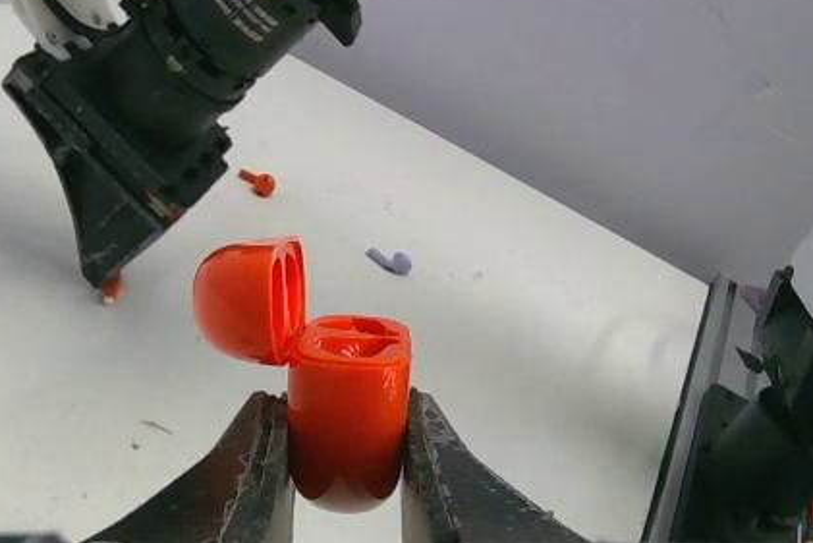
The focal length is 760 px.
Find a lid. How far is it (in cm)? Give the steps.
Location: (248, 296)
Edge pixels: (250, 242), (250, 358)
Size in pixels = 358 − 242 = 116 px
Real size ≈ 1.9 cm
Depth = focal length × real size / size in pixels = 760 × 1.9 / 116 = 12.4 cm
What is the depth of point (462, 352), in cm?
49.1
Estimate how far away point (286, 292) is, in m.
0.128
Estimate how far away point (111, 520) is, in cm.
31.9
